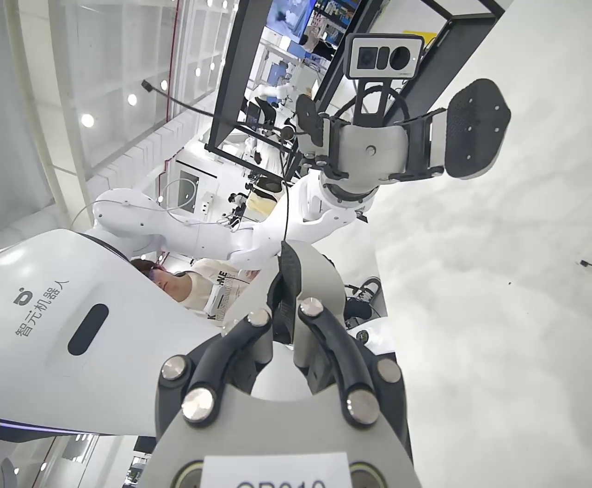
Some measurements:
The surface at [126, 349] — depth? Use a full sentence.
From where the picture was taken, the surface at [126, 349] is about 31.6 centimeters away.
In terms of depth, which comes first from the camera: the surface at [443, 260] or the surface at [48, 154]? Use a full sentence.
Comparing the surface at [443, 260] with the surface at [48, 154], the nearer to the camera is the surface at [443, 260].
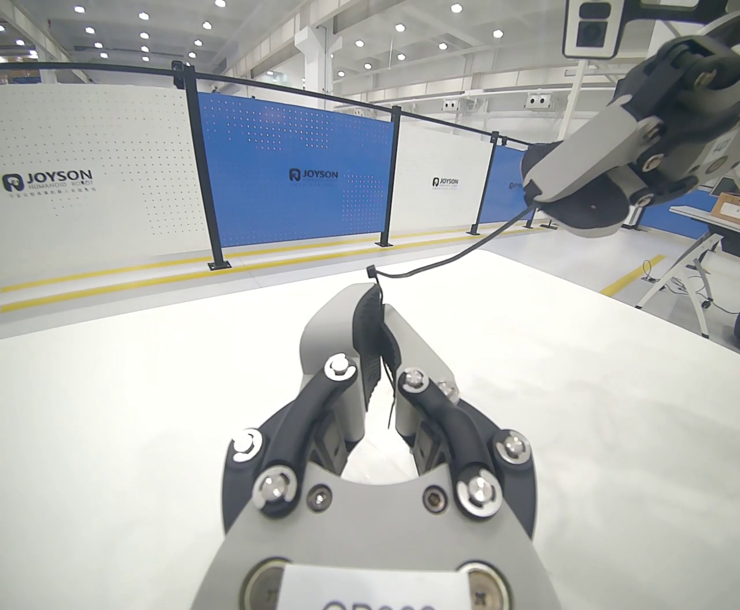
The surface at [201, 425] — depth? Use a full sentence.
From where the picture was taken, the surface at [201, 425] is about 23.1 centimeters away.
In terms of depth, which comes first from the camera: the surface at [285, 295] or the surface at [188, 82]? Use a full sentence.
Comparing the surface at [285, 295] with the surface at [188, 82], the nearer to the camera is the surface at [285, 295].
